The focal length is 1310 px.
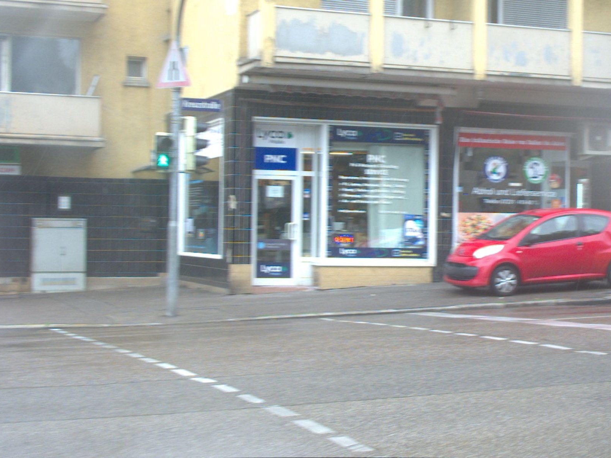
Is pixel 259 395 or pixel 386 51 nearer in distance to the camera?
pixel 259 395

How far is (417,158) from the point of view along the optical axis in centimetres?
2556

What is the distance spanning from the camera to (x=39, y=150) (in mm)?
28941

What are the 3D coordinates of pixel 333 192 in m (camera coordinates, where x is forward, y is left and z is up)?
(24.81, -0.53, 0.69)

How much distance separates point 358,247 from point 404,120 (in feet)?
8.53

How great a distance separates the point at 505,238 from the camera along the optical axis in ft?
75.5

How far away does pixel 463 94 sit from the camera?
81.9 feet

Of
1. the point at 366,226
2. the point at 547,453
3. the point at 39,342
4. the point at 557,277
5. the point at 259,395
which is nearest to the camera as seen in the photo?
the point at 547,453

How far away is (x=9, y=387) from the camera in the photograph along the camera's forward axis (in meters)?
11.8

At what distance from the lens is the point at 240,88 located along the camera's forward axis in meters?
24.4

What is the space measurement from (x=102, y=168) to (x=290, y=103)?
6596mm

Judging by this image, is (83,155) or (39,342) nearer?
(39,342)

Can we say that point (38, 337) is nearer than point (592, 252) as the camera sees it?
Yes

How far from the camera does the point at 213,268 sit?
86.4 ft

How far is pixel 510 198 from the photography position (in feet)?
105

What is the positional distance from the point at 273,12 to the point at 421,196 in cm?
502

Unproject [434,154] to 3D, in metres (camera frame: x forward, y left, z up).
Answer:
(25.65, -2.54, 1.45)

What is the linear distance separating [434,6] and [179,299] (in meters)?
7.72

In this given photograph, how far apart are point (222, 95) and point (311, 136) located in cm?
204

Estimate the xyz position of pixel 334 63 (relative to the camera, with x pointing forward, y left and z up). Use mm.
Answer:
(23178, -509, 2922)

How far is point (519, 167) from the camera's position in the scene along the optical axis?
26187 mm

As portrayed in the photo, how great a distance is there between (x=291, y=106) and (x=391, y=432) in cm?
1616

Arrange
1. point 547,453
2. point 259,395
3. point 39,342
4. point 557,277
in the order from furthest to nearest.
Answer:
point 557,277
point 39,342
point 259,395
point 547,453
